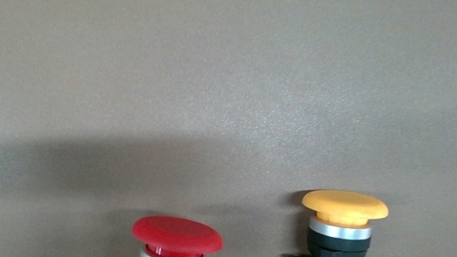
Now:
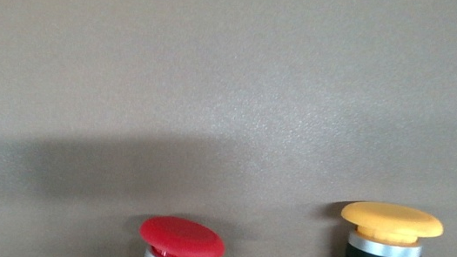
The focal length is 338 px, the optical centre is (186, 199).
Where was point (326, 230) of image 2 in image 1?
[291, 216]
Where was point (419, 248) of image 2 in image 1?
[368, 229]
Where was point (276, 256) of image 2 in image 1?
[246, 241]
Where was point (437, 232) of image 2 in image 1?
[382, 214]
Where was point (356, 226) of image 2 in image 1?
[315, 212]
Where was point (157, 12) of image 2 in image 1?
[133, 21]
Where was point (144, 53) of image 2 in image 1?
[122, 58]
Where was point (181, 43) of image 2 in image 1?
[155, 48]
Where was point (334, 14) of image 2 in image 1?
[293, 20]
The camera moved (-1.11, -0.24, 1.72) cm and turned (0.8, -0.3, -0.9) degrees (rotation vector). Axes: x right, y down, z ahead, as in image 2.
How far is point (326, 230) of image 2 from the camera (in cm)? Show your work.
Same point in image 1: (291, 216)
Lens distortion: small
With the camera's turn undone = (291, 216) rotated by (-0.8, 0.3, 0.9) degrees = (293, 222)
Disparity in x = 293 - 326 = -33 px
Pixels from centre = 293 - 186 = 107 px
Depth = (focal length * move right - pixels from centre * move ahead) / disparity = (338 * (-1.11) - 107 * 1.72) / (-33) = (-375.18 - 184.04) / (-33) = -559.22 / (-33) = 16.9 cm
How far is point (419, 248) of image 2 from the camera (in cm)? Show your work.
Same point in image 1: (368, 229)
Lens distortion: small
With the camera's turn undone = (368, 229) rotated by (-0.8, 0.3, 0.9) degrees = (370, 237)
Disparity in x = 370 - 419 = -49 px
Pixels from centre = 370 - 186 = 184 px
Depth = (focal length * move right - pixels from centre * move ahead) / disparity = (338 * (-1.11) - 184 * 1.72) / (-49) = (-375.18 - 316.48) / (-49) = -691.66 / (-49) = 14.1 cm
